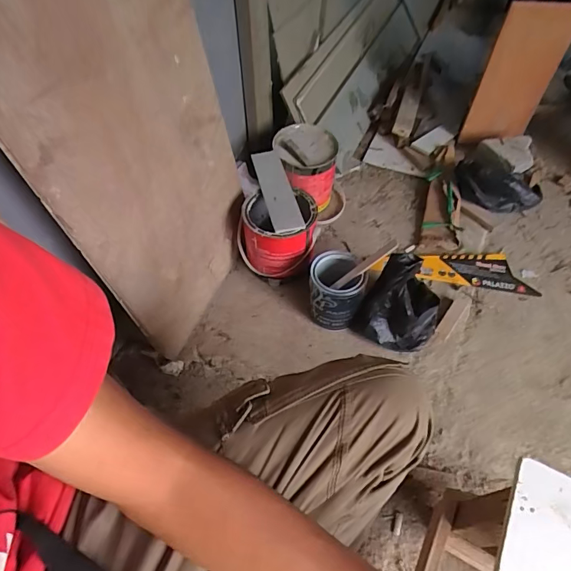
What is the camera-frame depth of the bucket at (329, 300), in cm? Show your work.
Opposite edges: (338, 250), (338, 330)
Actual span across the line of sight ≈ 15.9 cm
Apparent span = 330 - 250 = 80 px
Focal length ≈ 420 px
Distance = focal length · actual span / apparent span = 420 · 15.9 / 80 = 83.5 cm
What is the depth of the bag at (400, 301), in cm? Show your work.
Opposite edges: (422, 258), (372, 341)
Actual span across the line of sight ≈ 18.8 cm
Apparent span = √((422 - 372)² + (341 - 258)²) = 97 px
Distance = focal length · actual span / apparent span = 420 · 18.8 / 97 = 81.4 cm
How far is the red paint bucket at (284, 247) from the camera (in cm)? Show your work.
Opposite edges: (259, 191), (259, 276)
Actual span across the line of sight ≈ 18.2 cm
Apparent span = 276 - 191 = 85 px
Distance = focal length · actual span / apparent span = 420 · 18.2 / 85 = 89.9 cm
